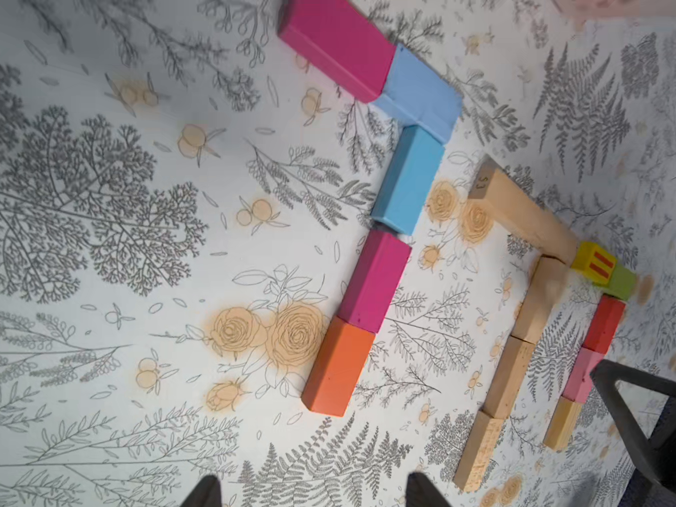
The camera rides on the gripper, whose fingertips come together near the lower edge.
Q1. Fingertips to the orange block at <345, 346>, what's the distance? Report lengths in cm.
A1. 12.9 cm

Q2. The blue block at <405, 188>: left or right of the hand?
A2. Right

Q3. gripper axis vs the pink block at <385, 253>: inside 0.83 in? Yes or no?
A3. No

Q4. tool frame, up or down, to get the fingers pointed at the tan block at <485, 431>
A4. Down

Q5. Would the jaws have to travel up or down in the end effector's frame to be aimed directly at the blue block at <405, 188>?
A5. Up

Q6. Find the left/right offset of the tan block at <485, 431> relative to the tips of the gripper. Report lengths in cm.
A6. Right by 16.9 cm

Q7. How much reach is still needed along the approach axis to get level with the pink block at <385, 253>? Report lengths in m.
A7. 0.144 m

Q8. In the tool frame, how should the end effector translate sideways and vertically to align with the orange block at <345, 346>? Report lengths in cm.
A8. Right by 2.4 cm / down by 3.8 cm

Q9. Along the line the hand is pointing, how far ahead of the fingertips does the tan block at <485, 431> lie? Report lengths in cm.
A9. 17.1 cm

